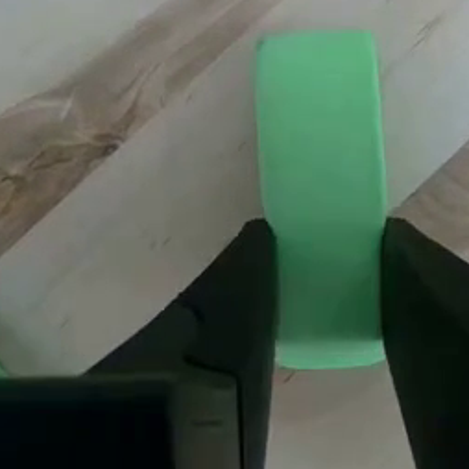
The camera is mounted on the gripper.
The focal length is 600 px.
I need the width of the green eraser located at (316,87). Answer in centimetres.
2.0 cm

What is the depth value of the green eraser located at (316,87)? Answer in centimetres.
10.0 cm

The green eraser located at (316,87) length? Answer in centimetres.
5.6 cm

